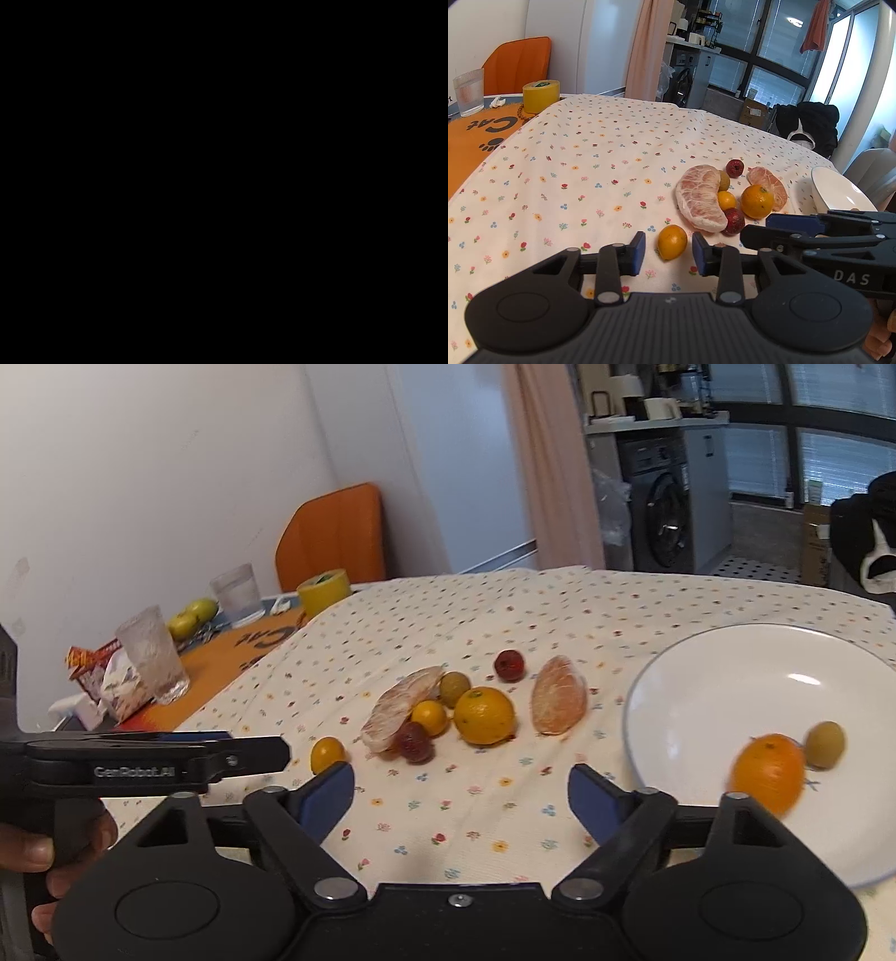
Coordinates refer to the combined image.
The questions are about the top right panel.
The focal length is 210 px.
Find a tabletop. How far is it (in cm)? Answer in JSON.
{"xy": [588, 157], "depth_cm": 23.9}
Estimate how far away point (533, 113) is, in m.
0.32
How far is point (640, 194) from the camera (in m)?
0.21
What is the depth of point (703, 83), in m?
2.27
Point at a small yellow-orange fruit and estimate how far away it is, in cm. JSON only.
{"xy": [672, 241], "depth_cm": 15.4}
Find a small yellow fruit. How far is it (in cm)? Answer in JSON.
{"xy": [725, 200], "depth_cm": 20.4}
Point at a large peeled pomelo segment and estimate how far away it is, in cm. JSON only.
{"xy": [700, 199], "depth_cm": 19.7}
